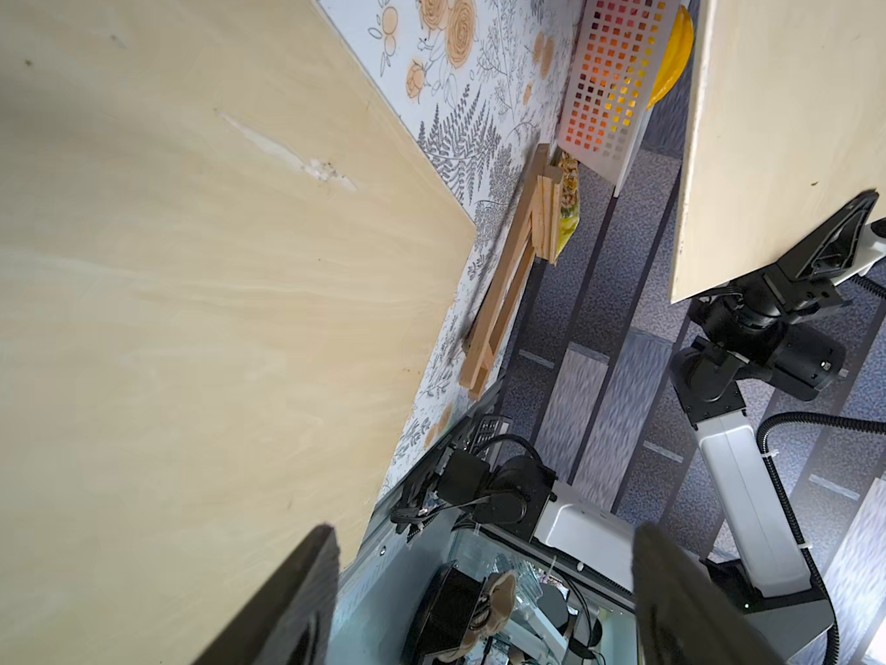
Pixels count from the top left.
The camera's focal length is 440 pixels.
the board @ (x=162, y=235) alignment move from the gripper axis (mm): left by 96, up by 42
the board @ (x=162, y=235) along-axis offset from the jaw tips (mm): 63
